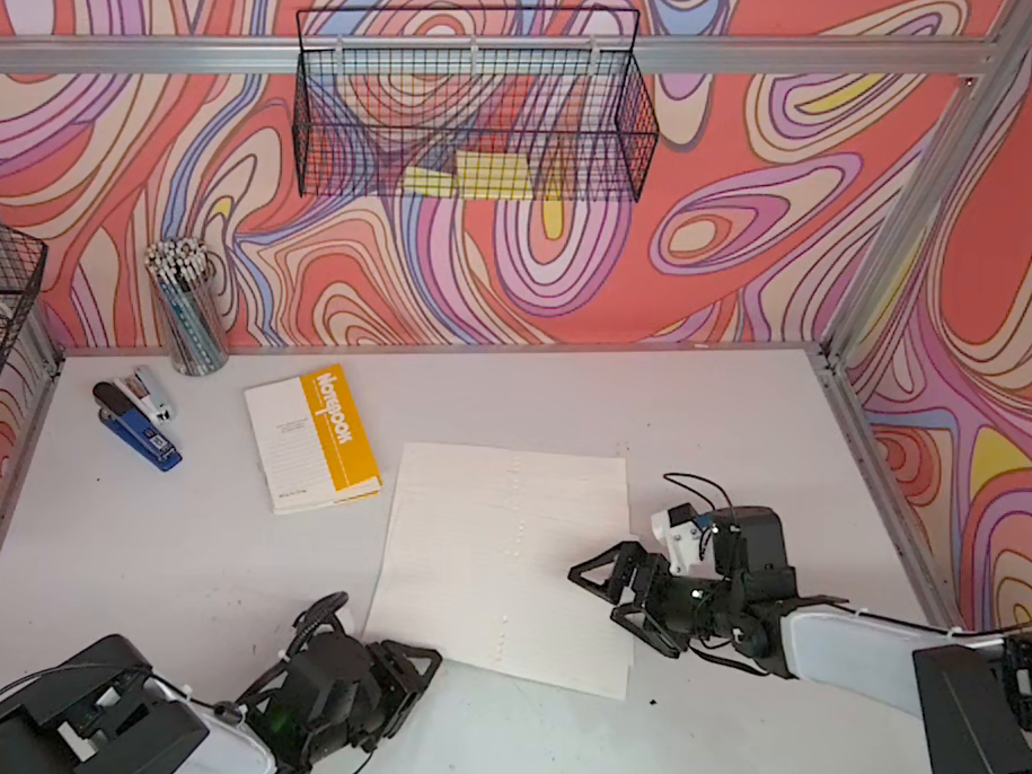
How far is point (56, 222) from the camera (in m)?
1.087
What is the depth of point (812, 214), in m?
1.096
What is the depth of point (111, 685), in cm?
50.6
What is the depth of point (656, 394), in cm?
118.0
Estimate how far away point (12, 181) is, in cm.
103.1
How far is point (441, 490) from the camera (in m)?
1.061
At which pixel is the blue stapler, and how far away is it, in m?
(113, 406), 1.086 m
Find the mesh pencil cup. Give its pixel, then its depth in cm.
(181, 267), 106.7 cm
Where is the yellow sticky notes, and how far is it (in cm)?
(470, 176), 83.7 cm
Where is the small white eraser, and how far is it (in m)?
(139, 378), 1.156 m
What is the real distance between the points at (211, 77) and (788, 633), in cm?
83.3
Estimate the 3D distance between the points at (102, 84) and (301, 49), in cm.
25.1
